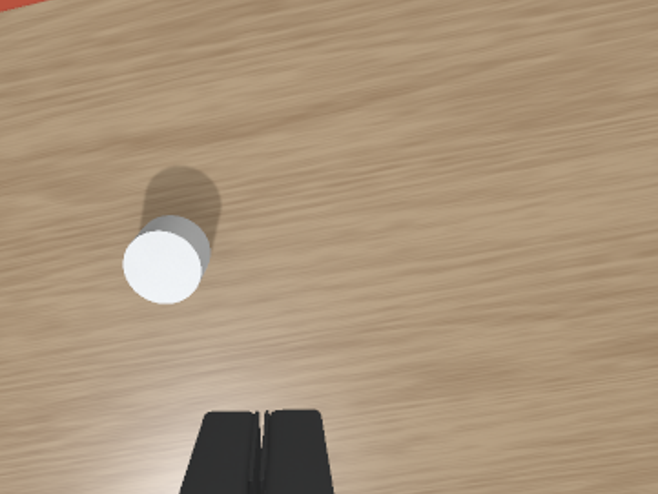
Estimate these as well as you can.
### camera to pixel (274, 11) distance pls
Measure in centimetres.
approximately 18.0 centimetres

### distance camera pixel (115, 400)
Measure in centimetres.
approximately 22.7 centimetres

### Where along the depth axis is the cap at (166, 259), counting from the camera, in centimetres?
approximately 19.3 centimetres

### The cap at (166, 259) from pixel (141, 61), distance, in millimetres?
approximately 55 millimetres

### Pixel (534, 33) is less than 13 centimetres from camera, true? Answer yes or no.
no

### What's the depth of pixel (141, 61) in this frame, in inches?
approximately 7.3 inches

